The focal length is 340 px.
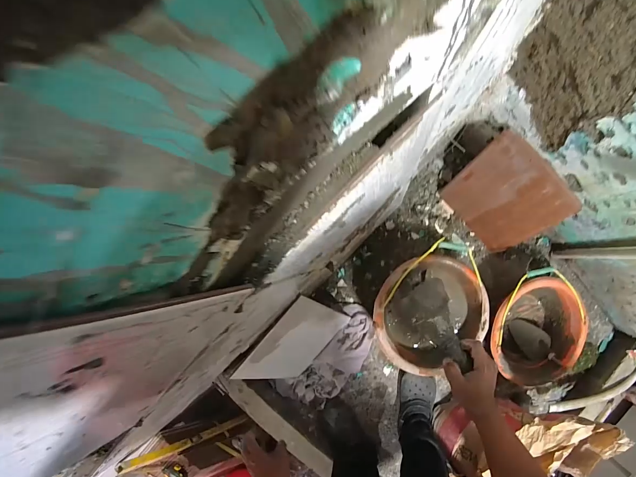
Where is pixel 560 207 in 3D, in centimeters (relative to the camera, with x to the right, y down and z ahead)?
(56.3, -7.5, 63.1)

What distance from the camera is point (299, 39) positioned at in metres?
0.10

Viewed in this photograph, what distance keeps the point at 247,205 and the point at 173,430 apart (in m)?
0.94

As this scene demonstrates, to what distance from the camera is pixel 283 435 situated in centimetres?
83.4

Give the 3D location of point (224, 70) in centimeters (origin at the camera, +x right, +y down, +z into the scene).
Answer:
(-3.0, -5.2, 9.2)

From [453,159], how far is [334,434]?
90.7cm

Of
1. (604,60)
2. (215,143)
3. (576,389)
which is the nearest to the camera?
(215,143)

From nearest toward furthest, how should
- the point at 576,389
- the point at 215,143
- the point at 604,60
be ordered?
the point at 215,143, the point at 604,60, the point at 576,389

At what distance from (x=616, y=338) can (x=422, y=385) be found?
0.76 metres

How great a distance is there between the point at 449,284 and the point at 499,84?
49.7 centimetres

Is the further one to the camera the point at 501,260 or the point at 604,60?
the point at 501,260

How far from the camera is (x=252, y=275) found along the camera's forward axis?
0.29 m

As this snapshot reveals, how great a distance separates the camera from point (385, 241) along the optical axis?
38.13 inches

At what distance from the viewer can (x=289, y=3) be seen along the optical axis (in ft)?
0.28

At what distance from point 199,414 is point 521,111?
48.51 inches

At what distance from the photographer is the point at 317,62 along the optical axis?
0.14m

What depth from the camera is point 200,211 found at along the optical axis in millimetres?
153

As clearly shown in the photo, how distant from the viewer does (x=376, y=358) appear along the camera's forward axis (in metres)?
0.95

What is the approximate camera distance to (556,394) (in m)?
0.84

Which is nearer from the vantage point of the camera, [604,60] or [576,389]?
[604,60]

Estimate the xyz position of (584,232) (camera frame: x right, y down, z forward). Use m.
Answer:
(0.667, -0.017, 0.645)

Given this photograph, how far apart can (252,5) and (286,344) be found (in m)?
0.89
